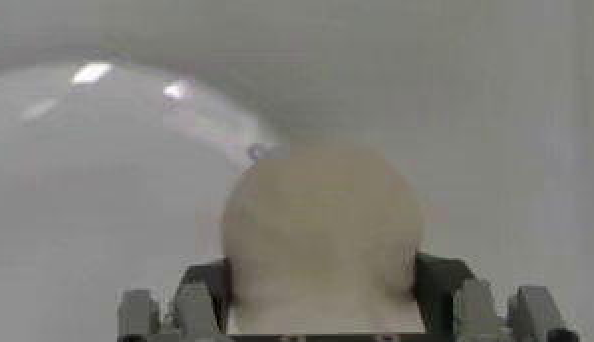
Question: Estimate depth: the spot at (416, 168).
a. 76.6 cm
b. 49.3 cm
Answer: b

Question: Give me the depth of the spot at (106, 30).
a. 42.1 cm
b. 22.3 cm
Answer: a

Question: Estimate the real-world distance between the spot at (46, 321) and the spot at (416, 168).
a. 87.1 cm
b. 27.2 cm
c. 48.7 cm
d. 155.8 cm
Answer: b

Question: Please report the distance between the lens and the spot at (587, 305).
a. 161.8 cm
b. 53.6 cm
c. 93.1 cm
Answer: b

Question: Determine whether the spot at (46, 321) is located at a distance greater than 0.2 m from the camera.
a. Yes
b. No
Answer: a

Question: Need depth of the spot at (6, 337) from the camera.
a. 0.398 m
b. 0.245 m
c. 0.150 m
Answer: a

